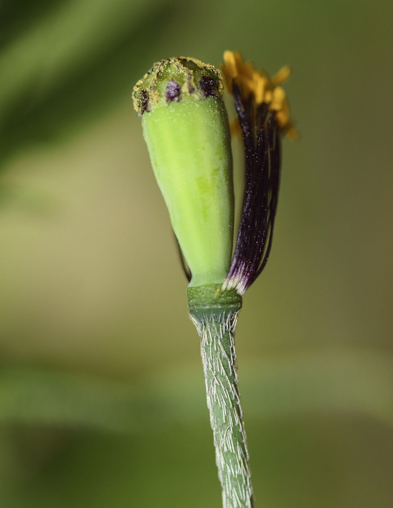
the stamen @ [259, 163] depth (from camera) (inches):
1.9
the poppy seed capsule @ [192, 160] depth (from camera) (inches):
1.7
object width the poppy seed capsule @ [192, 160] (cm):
0.5
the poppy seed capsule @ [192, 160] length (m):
0.013
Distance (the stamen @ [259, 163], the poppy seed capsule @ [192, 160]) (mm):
7
